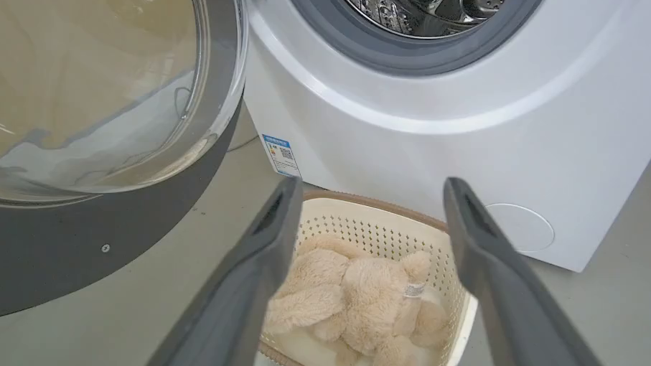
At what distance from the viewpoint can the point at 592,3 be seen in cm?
28.6

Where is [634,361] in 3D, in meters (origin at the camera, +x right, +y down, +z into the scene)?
(0.419, 0.246, 0.438)

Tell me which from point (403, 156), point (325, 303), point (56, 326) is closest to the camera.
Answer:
point (325, 303)

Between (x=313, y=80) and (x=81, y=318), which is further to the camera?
(x=81, y=318)

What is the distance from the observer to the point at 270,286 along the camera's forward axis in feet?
0.287

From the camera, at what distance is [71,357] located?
62.9 centimetres

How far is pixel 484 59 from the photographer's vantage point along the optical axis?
38.0cm

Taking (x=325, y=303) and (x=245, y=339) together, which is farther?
(x=325, y=303)

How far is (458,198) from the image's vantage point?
9.8cm

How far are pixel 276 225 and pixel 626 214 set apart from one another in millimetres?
742

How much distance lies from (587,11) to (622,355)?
1.506 ft

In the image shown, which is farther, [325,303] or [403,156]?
[403,156]

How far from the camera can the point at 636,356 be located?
0.441 metres

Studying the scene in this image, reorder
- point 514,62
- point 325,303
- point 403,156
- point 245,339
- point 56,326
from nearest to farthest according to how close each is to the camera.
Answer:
point 245,339 < point 514,62 < point 325,303 < point 403,156 < point 56,326

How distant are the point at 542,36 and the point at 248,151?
733mm

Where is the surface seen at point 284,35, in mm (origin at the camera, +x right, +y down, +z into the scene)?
(-60, -218, 522)

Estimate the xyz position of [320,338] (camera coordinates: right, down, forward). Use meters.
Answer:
(-0.006, 0.201, 0.473)

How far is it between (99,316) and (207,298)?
740 millimetres

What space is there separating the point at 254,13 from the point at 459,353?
0.514 meters

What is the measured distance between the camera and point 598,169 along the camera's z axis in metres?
0.374

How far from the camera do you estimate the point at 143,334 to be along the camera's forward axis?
0.630 metres

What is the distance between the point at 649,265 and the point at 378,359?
472mm

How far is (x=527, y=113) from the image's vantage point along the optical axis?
1.233 feet
